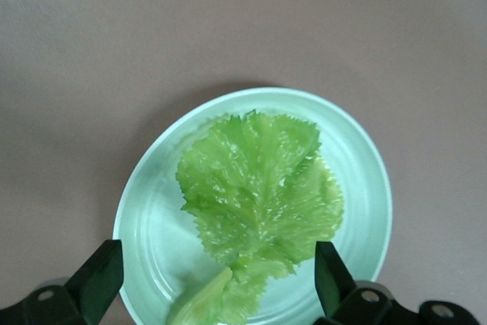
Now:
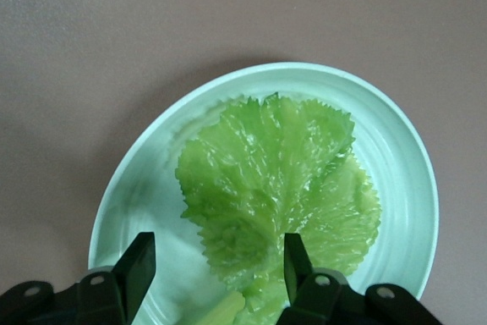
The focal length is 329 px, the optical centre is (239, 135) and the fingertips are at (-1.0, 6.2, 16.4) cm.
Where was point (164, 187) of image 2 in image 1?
[167, 187]
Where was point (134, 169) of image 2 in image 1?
[143, 175]
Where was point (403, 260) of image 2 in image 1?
[365, 241]
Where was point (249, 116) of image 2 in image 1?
[232, 130]
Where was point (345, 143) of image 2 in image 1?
[312, 147]
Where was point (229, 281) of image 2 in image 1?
[218, 257]
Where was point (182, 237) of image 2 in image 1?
[182, 225]
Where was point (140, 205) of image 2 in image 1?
[149, 202]
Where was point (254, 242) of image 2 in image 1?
[237, 227]
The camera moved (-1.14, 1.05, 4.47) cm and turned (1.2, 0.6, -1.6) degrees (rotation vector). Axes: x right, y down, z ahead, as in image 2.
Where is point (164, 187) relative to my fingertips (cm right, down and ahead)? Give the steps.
Same point in image 1: (167, 187)
Lens distortion: small
Without the rotation = (167, 187) rotated by (-1.2, -0.6, 1.6) degrees = (162, 192)
Parallax in y = 192 - 187 = 5 px, too small to triangulate
Depth by eye ~ 16.6 cm
Right of the camera = (x - centre x) * depth / focal length = (164 - 239) * 16.6 / 329 = -3.8 cm
Down from the camera = (y - centre y) * depth / focal length = (187 - 135) * 16.6 / 329 = 2.6 cm
From the fingertips = (right, down, depth) - fingertips = (-3.8, 2.6, 16.6) - (-1.0, 6.2, 16.4) = (-2.8, -3.6, 0.2) cm
Between the fingers? no
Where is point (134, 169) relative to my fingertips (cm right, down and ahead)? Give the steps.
Same point in image 1: (143, 175)
Lens distortion: small
Without the rotation = (143, 175) rotated by (-1.2, -0.6, 1.6) degrees = (138, 179)
Parallax in y = 179 - 169 = 10 px
Pixels from centre = 179 - 135 = 44 px
Depth = (focal length * move down - pixels from centre * move ahead) / parallax = (329 * 1.05 - 44 * 4.47) / 10 = (345.45 - 196.68) / 10 = 148.77 / 10 = 14.9 cm
Right of the camera = (x - centre x) * depth / focal length = (134 - 239) * 14.9 / 329 = -4.8 cm
Down from the camera = (y - centre y) * depth / focal length = (169 - 135) * 14.9 / 329 = 1.5 cm
From the fingertips = (right, down, depth) - fingertips = (-4.8, 1.5, 14.9) - (-1.0, 6.2, 16.4) = (-3.8, -4.7, -1.5) cm
Between the fingers? no
